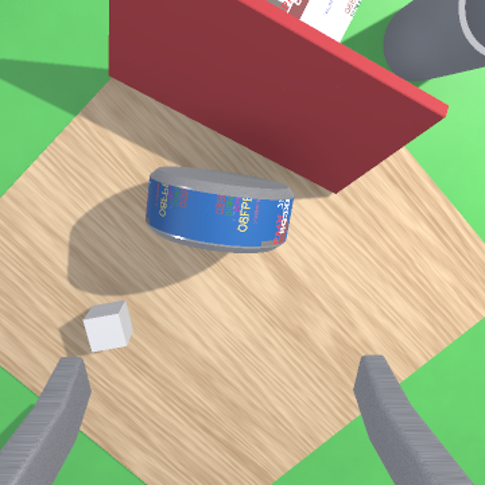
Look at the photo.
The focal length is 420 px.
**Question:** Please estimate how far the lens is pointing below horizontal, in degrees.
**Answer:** 75

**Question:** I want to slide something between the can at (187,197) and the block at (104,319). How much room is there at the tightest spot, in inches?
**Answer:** 3

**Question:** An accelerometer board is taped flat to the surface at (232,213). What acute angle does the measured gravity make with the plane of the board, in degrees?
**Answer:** 83

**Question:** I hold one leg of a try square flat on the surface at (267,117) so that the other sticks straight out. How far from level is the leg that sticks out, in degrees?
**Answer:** 32

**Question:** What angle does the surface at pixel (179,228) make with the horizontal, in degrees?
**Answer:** 28

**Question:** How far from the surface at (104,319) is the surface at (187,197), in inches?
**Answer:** 5

